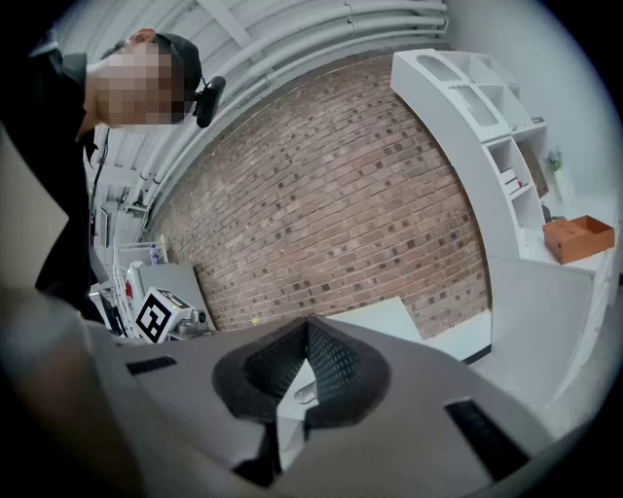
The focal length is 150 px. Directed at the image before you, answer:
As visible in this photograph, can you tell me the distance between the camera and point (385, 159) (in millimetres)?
718

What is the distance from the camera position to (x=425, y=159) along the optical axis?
0.645 metres

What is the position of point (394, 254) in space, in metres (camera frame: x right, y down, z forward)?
(0.457, 0.041, 0.737)

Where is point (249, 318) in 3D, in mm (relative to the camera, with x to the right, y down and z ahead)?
(-491, 578, 1067)

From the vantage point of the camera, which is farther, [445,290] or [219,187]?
[219,187]

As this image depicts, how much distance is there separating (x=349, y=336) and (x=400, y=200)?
84.6 cm

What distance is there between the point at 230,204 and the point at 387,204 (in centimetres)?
112.6

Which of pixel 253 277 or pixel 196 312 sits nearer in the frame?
pixel 196 312

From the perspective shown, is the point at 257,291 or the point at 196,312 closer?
the point at 196,312

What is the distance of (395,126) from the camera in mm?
679

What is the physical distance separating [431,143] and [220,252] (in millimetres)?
1710

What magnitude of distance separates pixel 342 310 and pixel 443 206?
0.843 meters

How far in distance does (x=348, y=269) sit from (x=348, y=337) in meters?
0.771

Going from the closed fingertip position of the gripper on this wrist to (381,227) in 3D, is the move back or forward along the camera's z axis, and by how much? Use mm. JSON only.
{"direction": "forward", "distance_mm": 646}

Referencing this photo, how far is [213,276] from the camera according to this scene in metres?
1.179

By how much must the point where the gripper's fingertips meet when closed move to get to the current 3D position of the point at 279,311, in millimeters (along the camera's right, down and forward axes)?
(-209, 403, 865)

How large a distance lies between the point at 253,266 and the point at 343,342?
105.0 cm

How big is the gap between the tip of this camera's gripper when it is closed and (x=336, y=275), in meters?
0.759

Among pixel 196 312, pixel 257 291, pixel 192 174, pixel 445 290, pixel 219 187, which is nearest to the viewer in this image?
pixel 196 312

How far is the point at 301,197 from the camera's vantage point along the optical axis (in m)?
0.883

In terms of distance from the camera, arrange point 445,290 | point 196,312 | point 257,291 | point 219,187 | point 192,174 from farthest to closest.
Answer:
1. point 192,174
2. point 219,187
3. point 257,291
4. point 445,290
5. point 196,312

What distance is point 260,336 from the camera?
0.074 metres

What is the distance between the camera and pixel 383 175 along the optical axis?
731 mm

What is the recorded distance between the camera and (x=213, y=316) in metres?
1.224

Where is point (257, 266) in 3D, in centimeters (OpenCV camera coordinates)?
(-38.0, 13.7, 101.1)

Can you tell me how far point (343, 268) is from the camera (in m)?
0.826

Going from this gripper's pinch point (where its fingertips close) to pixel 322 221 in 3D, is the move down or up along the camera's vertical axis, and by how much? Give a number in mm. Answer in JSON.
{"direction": "up", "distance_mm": 203}
